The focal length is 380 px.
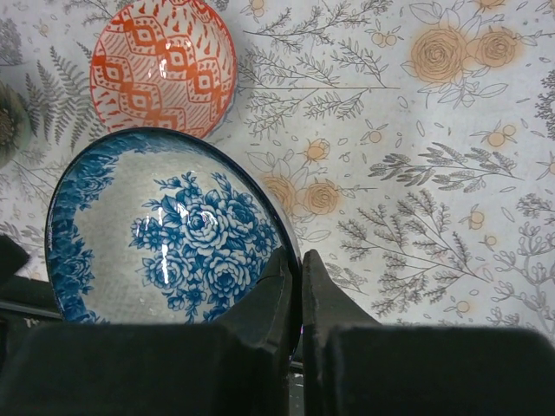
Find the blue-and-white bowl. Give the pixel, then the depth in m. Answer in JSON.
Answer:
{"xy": [163, 234], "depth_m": 0.188}

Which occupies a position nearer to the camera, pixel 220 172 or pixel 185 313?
pixel 220 172

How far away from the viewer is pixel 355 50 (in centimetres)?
29.5

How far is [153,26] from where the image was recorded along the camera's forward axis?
30.0 cm

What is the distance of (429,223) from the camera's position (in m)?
0.28

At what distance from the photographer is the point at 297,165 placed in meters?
0.31

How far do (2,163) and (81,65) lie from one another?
0.11 metres

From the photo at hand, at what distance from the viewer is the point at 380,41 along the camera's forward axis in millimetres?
290

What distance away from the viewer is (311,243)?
30.7 centimetres

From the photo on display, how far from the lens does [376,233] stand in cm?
29.4

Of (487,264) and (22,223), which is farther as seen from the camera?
(22,223)

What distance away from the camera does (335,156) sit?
0.30 metres

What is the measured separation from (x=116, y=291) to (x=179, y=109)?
184 millimetres

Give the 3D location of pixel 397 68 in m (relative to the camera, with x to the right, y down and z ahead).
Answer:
(0.094, -0.109, 0.287)

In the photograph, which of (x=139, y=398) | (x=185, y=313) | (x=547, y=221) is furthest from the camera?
(x=547, y=221)

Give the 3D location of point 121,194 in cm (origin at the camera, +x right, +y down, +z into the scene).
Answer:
(-7.0, -0.6, 17.4)

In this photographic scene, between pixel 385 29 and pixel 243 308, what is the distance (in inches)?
10.78

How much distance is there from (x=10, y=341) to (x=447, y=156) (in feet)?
1.47
